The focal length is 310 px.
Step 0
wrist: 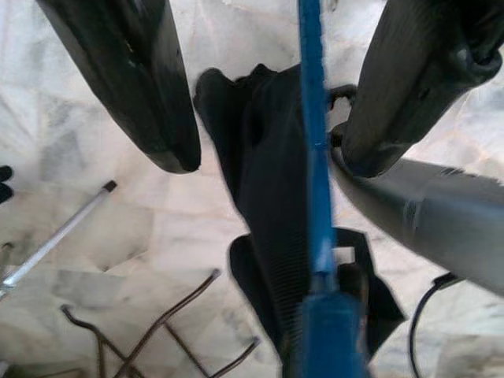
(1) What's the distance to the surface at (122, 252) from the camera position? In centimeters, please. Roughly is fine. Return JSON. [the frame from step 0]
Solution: {"result_cm": 101}
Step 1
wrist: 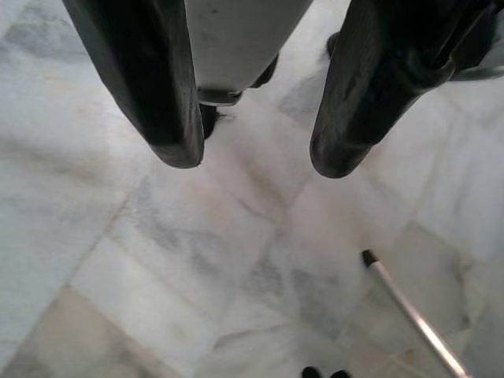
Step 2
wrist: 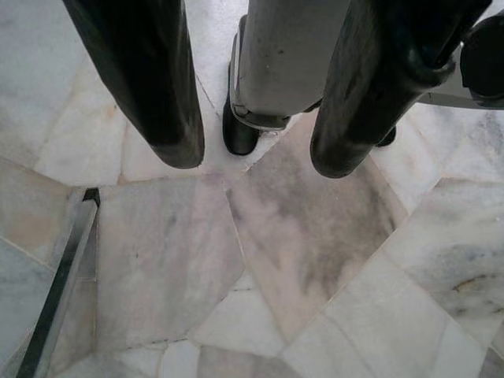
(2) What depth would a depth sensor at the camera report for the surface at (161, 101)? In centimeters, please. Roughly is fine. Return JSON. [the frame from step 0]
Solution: {"result_cm": 6}
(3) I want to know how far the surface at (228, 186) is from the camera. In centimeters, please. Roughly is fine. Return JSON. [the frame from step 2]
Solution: {"result_cm": 63}
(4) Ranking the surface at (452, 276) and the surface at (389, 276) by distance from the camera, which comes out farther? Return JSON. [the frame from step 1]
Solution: {"result": "surface at (452, 276)"}
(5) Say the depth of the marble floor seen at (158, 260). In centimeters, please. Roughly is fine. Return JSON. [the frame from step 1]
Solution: {"result_cm": 61}
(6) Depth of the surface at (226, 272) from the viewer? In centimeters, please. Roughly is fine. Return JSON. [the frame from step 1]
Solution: {"result_cm": 64}
